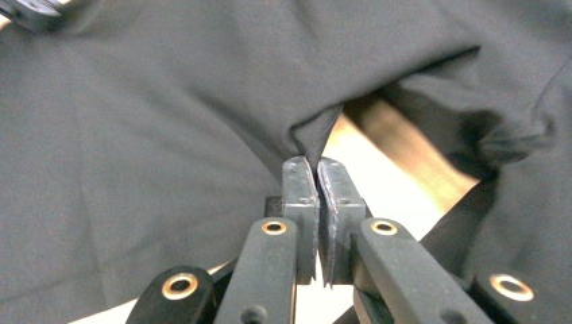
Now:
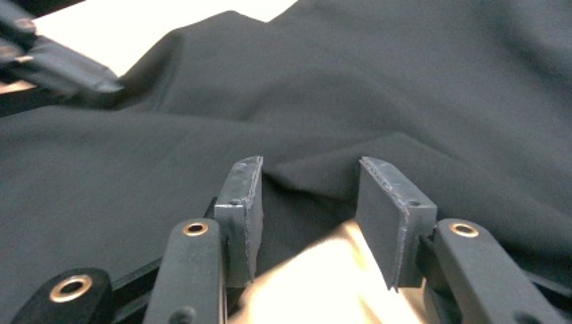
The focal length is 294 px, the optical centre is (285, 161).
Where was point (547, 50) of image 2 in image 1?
out of view
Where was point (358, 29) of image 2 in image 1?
out of view
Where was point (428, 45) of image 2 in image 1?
out of view
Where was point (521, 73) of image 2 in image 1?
out of view
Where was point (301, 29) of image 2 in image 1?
out of view
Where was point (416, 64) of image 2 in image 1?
out of view
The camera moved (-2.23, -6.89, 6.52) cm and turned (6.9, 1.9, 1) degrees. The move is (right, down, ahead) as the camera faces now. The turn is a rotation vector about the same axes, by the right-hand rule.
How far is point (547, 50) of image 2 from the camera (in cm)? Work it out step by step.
Same point in image 1: out of view, so can't triangulate
Depth by eye ≈ 16.8 cm
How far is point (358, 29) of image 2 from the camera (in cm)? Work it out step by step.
Same point in image 1: out of view, so can't triangulate
Depth by eye ≈ 19.6 cm
